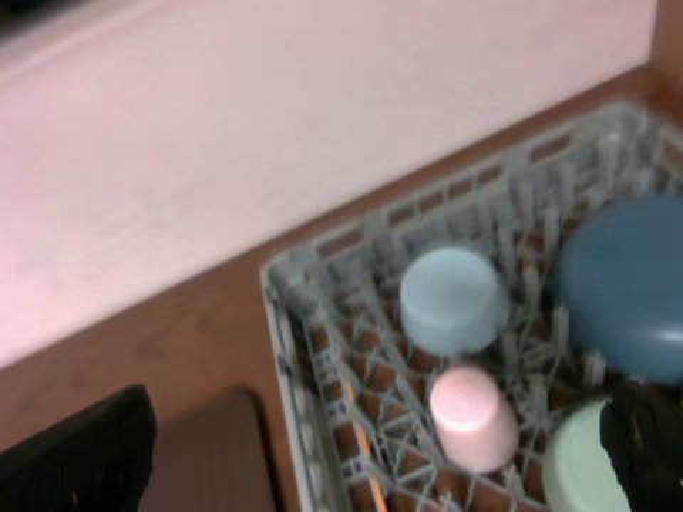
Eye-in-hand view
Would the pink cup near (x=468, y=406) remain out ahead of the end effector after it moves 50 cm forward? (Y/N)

N

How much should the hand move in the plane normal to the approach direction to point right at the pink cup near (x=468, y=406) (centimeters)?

7.7 cm right, then 19.6 cm down

